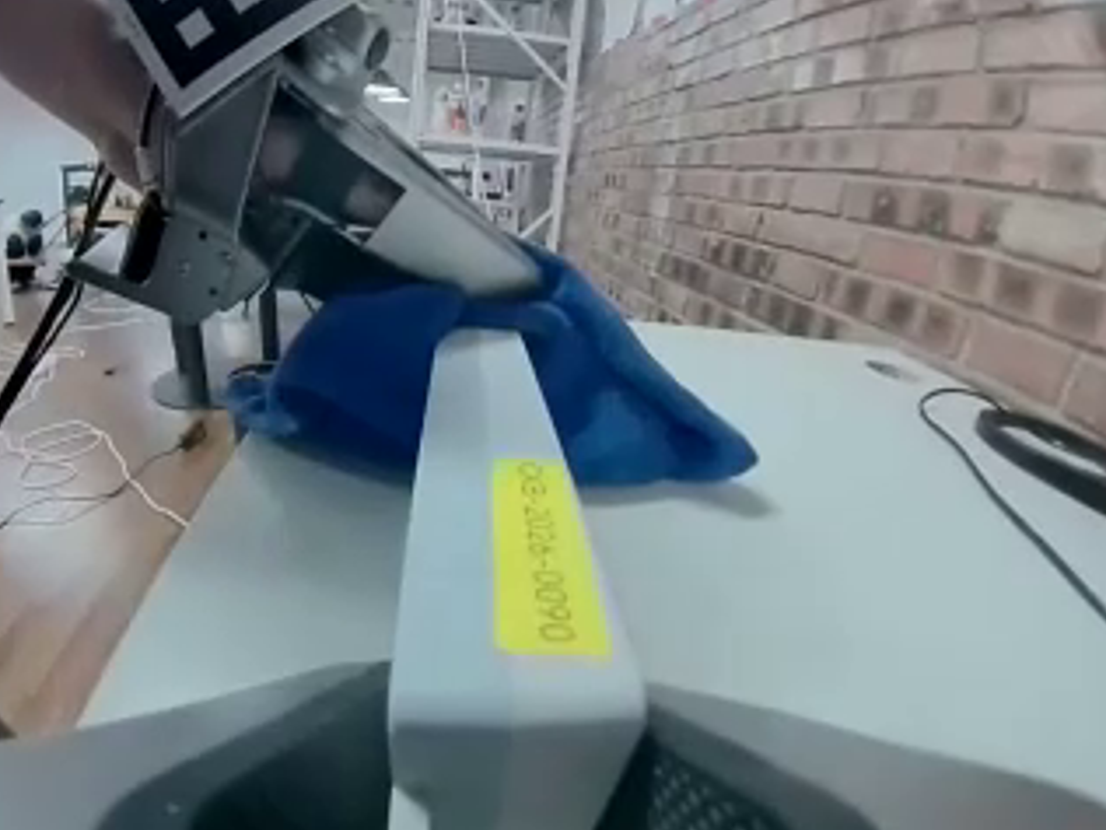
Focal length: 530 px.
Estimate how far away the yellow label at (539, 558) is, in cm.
10.1
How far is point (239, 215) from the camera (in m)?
0.15
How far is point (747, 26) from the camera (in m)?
0.80
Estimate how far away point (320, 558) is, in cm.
15.2
